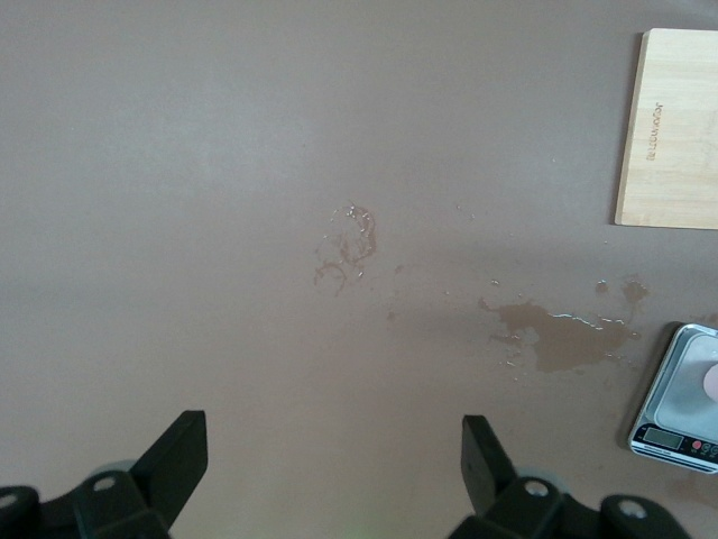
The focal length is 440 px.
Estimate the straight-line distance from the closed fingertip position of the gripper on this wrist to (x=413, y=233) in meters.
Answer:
0.444

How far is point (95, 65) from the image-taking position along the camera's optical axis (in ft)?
1.785

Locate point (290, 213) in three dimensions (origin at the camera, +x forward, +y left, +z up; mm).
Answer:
(580, 97, 80)

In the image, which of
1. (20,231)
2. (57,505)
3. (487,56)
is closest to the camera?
(57,505)

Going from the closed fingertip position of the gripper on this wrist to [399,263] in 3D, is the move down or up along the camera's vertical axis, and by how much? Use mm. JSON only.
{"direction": "up", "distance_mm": 77}

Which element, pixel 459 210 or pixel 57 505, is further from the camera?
pixel 459 210

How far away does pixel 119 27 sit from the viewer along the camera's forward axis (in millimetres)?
537

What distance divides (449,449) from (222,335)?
37.2cm

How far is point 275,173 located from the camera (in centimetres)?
57.0

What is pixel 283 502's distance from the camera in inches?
25.98

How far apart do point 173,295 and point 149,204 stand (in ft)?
0.414

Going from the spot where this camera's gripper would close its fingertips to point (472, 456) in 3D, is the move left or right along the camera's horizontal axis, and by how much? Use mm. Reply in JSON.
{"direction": "right", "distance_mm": 45}

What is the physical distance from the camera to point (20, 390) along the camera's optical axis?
0.624m

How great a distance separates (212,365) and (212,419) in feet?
0.275

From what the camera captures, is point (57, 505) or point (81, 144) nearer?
point (57, 505)

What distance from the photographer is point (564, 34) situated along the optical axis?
1.771 ft

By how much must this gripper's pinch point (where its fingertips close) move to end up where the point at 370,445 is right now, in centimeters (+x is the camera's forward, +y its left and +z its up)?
(47.9, -2.3, -19.1)

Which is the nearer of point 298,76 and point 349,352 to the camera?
point 298,76

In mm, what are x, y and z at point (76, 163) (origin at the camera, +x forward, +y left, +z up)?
(566, 375, 146)

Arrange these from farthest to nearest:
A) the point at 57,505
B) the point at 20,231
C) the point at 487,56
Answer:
1. the point at 20,231
2. the point at 487,56
3. the point at 57,505

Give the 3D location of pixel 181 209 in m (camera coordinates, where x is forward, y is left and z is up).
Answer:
(0.578, 0.242, 0.087)

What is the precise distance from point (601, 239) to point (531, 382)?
22.2 centimetres

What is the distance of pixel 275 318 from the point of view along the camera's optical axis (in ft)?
1.990

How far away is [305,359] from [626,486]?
20.70 inches

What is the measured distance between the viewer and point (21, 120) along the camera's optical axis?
0.556 m

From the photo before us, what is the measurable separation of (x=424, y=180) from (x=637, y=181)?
280mm

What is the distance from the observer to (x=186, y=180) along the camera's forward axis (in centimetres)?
57.1
